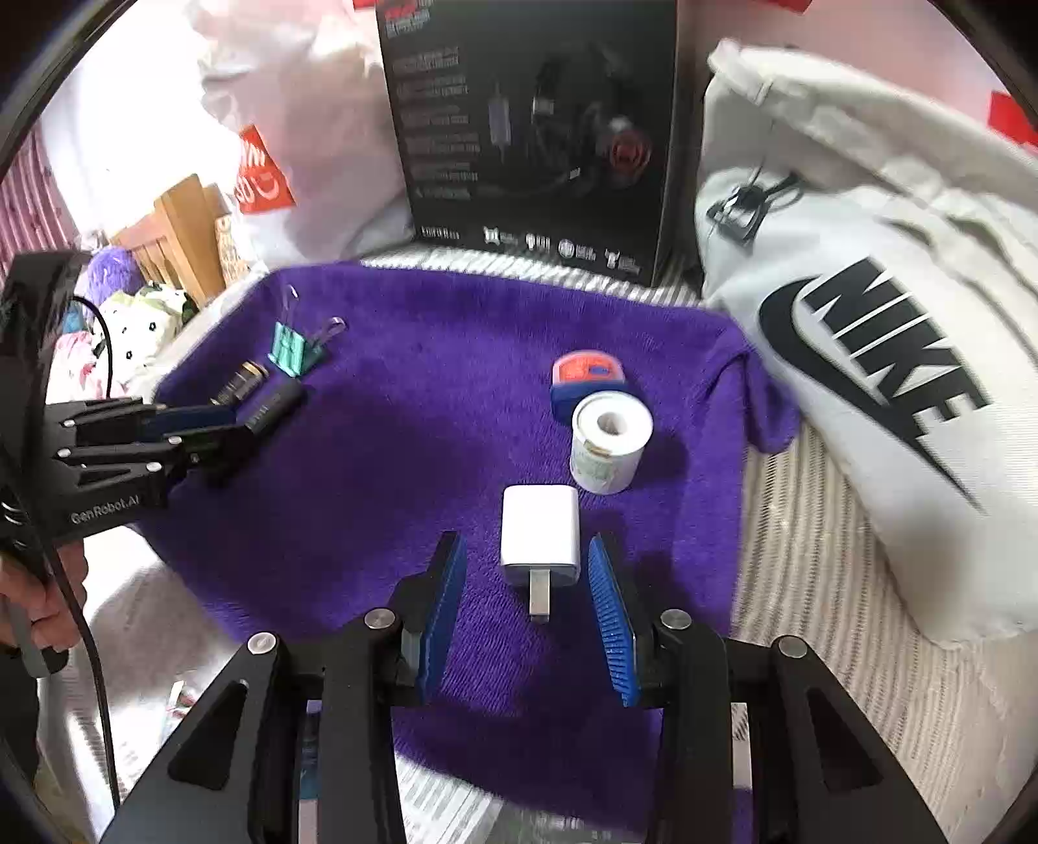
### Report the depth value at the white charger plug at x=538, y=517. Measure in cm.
roughly 12.9 cm

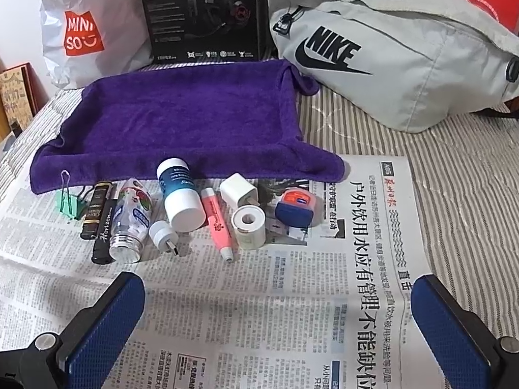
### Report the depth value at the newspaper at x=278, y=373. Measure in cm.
roughly 20.7 cm

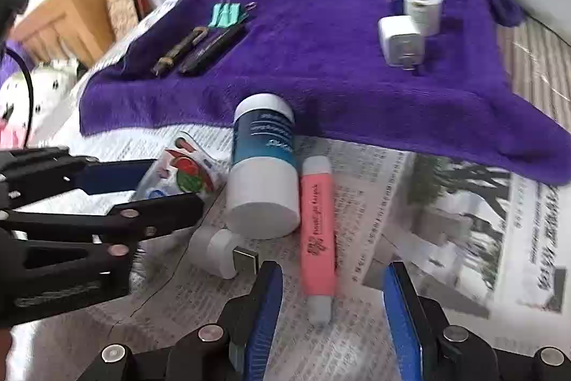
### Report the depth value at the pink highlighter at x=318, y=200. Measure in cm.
roughly 16.2 cm

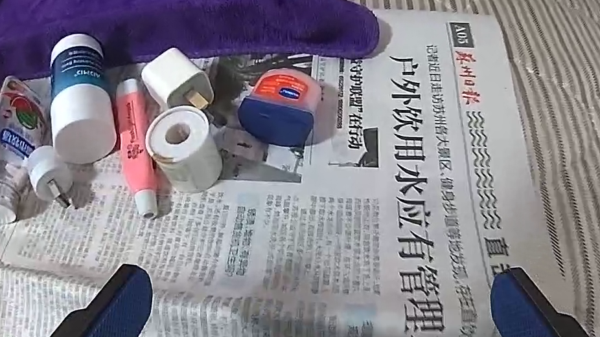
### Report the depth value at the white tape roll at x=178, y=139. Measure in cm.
roughly 17.6 cm

